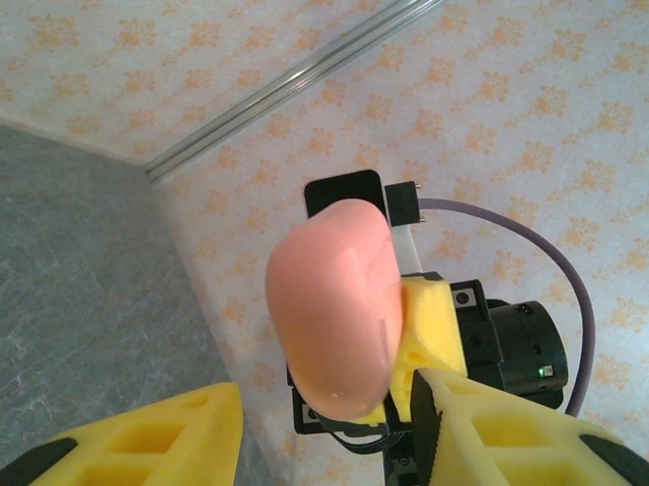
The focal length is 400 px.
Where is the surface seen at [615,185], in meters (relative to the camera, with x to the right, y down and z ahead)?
(0.474, -0.094, 0.634)

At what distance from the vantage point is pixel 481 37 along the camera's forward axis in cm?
69.1

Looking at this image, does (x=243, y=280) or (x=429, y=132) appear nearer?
(x=429, y=132)

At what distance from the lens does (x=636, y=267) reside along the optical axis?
0.623 metres

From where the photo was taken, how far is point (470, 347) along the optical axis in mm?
183

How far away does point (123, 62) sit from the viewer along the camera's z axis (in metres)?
0.557

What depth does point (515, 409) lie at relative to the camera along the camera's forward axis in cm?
7.0

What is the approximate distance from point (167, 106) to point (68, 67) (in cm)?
18.1

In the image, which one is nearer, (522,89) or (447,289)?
(447,289)

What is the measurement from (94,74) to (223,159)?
0.967 ft

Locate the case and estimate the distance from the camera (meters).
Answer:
(335,304), 0.083 meters

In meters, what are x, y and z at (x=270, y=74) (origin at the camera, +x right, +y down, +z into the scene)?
(-0.091, -0.315, 0.737)

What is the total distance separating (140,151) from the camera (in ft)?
2.546

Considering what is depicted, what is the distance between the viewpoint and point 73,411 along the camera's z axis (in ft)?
1.455

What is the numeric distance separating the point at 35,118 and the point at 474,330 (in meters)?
0.663

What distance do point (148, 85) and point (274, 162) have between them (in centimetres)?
25.9

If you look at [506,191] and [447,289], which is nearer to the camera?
[447,289]

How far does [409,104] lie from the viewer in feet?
2.364
